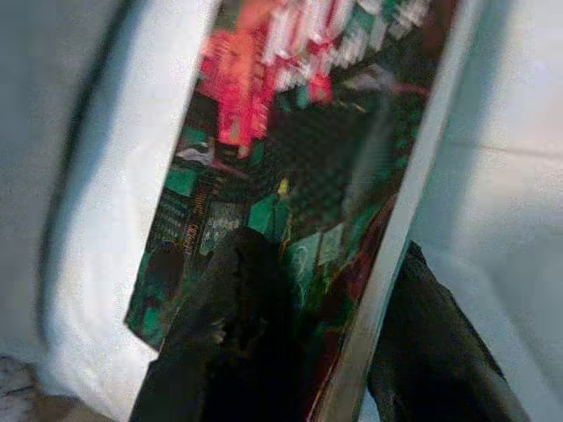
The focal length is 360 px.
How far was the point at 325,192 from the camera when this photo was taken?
92 mm

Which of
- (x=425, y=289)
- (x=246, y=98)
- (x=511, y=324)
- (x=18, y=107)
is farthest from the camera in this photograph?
(x=18, y=107)

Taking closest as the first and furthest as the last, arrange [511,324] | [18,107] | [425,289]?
[425,289]
[511,324]
[18,107]

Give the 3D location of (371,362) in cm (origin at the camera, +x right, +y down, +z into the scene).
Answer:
(1.7, 2.9, 6.5)

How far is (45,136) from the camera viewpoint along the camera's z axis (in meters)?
0.23

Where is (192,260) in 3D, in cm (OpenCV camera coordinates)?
(-3.4, 2.1, 13.6)

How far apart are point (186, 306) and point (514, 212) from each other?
0.286 feet

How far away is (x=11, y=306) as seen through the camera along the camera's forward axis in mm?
236

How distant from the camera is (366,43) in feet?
0.31

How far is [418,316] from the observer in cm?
6.4

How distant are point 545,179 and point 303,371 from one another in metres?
0.08

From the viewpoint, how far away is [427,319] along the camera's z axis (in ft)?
0.21

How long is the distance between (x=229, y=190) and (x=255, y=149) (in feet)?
0.06

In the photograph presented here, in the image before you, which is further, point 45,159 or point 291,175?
point 45,159

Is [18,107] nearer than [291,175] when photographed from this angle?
No

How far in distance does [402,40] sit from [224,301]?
7.5cm

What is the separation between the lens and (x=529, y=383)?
0.285ft

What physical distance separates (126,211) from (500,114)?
6.75 inches

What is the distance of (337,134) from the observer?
3.75 inches

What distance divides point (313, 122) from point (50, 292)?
0.22 metres

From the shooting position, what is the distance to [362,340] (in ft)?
0.22

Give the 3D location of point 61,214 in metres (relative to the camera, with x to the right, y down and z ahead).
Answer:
(-0.147, 0.005, 0.235)

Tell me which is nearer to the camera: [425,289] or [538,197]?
[425,289]
